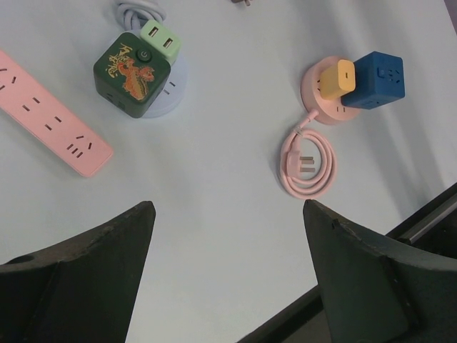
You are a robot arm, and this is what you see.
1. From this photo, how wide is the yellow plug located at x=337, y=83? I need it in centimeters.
4.8 centimeters
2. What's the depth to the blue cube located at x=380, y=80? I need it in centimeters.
37.3 centimeters
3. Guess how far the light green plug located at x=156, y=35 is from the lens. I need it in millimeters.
290 millimeters
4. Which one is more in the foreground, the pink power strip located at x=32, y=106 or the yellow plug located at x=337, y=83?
the pink power strip
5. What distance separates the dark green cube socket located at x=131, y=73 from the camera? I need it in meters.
0.264 meters
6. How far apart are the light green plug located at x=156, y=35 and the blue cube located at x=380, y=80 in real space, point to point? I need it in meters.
0.292 meters
